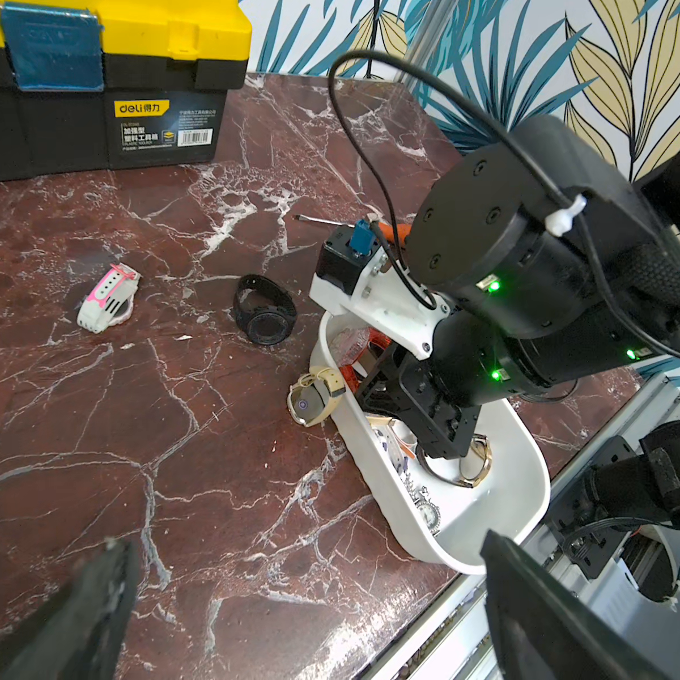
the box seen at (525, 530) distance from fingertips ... 30.9 centimeters
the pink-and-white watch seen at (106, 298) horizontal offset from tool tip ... left: 16.9 centimeters
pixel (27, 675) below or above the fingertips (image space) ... below
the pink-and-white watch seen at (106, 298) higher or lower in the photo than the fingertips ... higher
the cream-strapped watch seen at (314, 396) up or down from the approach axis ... down
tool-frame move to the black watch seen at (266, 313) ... left: 4.0 centimeters, down: 5.4 centimeters, forward: 26.8 centimeters
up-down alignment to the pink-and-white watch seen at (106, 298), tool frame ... down: 2.7 centimeters
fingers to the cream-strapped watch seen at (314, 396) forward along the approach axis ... 21.3 centimeters
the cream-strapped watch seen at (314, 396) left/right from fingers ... right: 0.5 centimeters
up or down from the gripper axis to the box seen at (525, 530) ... down
